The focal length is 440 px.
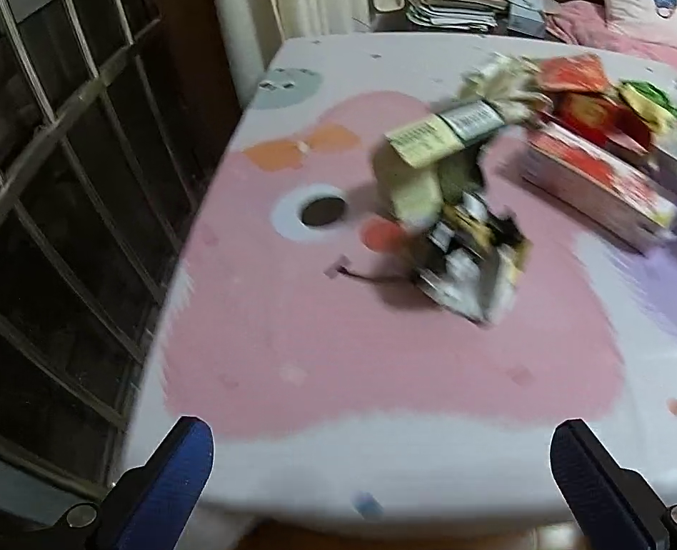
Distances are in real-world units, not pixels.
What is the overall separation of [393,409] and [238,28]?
0.720 metres

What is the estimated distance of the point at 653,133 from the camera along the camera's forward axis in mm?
342

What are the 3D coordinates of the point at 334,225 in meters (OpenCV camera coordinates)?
(-0.003, -0.042, 0.375)

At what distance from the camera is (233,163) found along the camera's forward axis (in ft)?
1.488

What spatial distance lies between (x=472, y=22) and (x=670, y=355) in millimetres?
1174

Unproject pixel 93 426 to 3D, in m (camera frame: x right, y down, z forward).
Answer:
(-0.372, 0.218, 0.565)

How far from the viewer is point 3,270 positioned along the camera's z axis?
1.451 feet

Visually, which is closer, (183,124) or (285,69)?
(285,69)

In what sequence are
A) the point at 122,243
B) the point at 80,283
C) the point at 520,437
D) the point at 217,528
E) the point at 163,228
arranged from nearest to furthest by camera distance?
the point at 520,437 < the point at 217,528 < the point at 80,283 < the point at 122,243 < the point at 163,228

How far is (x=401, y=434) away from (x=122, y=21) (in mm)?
777

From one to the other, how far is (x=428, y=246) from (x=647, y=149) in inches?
10.58

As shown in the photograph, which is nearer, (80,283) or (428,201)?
(428,201)

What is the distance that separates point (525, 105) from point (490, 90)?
0.042m

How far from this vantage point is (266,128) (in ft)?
1.613

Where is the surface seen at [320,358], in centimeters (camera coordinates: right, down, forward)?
(-1.2, 5.6, 29.5)

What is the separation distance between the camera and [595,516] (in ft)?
0.251

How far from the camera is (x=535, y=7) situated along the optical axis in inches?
43.33

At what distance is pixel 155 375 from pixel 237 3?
66.3cm

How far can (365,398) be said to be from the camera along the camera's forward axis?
272mm

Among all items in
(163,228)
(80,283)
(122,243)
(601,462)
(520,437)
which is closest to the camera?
(601,462)

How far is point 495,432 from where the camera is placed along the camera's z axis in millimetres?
244

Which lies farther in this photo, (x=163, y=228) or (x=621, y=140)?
(x=163, y=228)

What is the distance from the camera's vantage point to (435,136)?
30.8 centimetres
